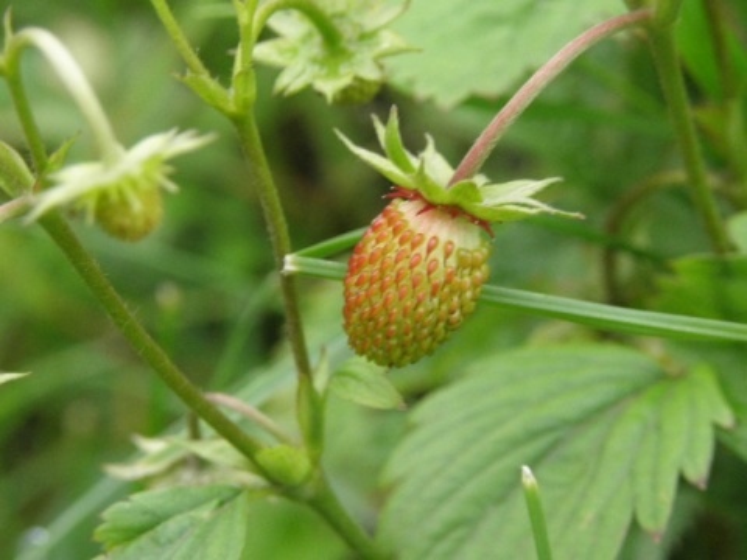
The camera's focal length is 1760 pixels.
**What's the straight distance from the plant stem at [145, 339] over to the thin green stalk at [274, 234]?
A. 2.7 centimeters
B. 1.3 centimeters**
B. 1.3 centimeters

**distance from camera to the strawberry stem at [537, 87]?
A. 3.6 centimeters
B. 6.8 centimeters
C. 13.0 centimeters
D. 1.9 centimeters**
C. 13.0 centimeters

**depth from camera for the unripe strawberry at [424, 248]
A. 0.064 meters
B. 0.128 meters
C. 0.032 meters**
B. 0.128 meters

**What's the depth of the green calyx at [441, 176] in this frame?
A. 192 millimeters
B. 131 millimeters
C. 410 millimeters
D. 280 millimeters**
B. 131 millimeters

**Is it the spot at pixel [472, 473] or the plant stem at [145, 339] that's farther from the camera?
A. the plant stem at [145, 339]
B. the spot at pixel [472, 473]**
B. the spot at pixel [472, 473]

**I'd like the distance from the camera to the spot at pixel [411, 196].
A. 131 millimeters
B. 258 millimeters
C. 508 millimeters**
A. 131 millimeters

